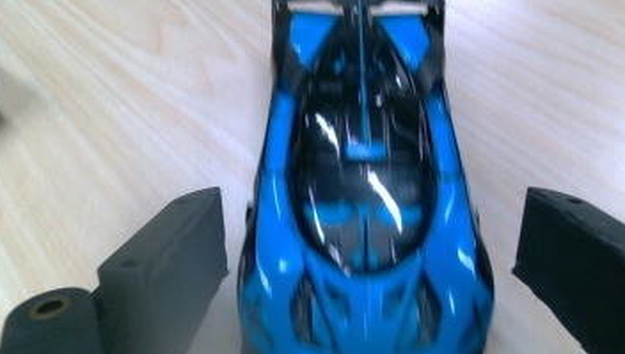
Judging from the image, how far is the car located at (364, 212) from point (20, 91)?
Around 16.2cm
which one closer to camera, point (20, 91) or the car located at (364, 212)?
The car located at (364, 212)
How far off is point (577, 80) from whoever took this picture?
Around 16.9cm
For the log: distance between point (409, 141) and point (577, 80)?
Around 11.2cm
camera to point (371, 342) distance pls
Around 9.3cm
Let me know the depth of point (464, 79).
Around 17.2cm
